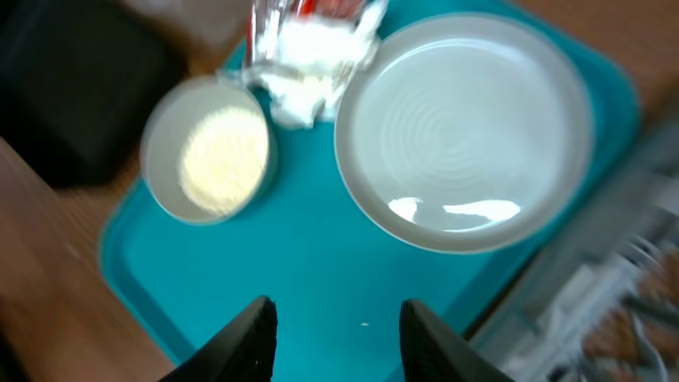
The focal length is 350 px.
approach-axis distance from the gripper tips to the white plate at (463, 133)	7.9 inches
distance from fingertips to the teal tray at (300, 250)	8.3 inches
the white plate at (463, 133) left/right of gripper	right
